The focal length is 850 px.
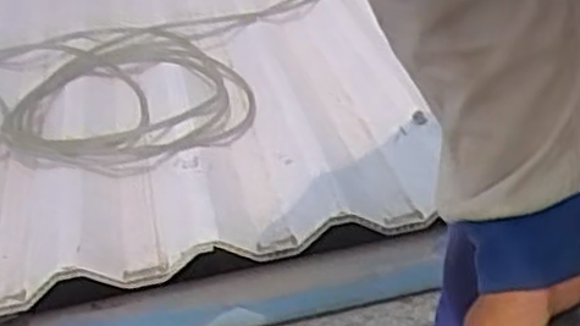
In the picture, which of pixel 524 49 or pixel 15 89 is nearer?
pixel 524 49

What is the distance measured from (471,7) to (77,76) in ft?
3.633

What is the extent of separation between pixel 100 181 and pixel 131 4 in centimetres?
79.0

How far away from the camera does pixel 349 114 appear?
1273mm

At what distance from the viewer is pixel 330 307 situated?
1247mm

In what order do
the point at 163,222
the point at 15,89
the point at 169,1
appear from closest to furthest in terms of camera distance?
the point at 163,222
the point at 15,89
the point at 169,1

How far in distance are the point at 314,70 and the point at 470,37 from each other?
0.936 metres

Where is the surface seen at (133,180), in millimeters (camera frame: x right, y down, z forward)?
(-210, 24, 1166)

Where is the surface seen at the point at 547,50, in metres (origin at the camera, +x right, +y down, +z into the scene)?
(0.143, -0.062, 0.466)

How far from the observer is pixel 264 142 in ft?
3.984

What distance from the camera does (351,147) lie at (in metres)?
1.200

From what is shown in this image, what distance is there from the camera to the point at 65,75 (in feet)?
4.857

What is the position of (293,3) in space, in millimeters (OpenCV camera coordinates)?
(9, -308, 1669)

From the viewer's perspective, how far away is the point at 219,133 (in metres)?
1.254

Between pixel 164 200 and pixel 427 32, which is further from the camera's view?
pixel 164 200

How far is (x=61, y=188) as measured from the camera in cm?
115.2

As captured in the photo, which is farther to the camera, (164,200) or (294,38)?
(294,38)

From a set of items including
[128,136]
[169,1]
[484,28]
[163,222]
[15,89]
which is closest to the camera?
[484,28]

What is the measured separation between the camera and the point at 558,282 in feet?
1.742

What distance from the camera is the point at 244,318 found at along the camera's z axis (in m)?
1.211

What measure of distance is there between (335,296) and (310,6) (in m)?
0.646

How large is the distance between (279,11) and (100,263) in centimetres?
79.1

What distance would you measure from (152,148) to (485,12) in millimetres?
836
